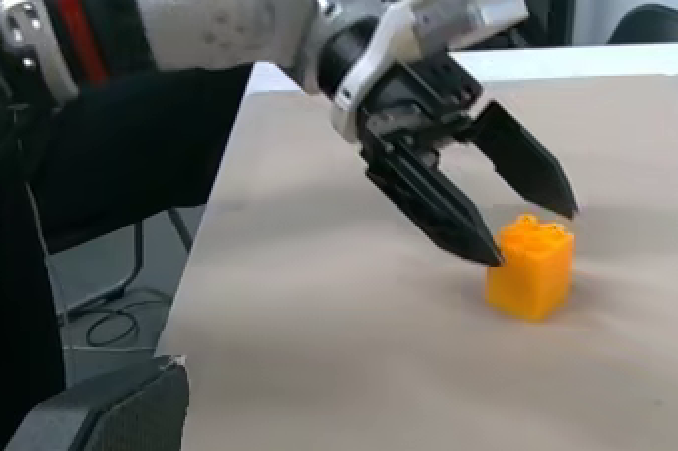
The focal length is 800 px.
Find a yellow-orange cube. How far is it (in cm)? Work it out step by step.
Location: (527, 288)
Opposite edges: (518, 315), (545, 223)
Apparent size = √((545 − 518)² + (315 − 223)²) = 96 px
Actual size ≈ 4.5 cm
Distance = focal length × actual size ÷ apparent size = 800 × 4.5 ÷ 96 = 37.5 cm
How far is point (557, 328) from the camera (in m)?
0.37
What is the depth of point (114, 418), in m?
0.08
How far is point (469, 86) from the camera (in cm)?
37.7
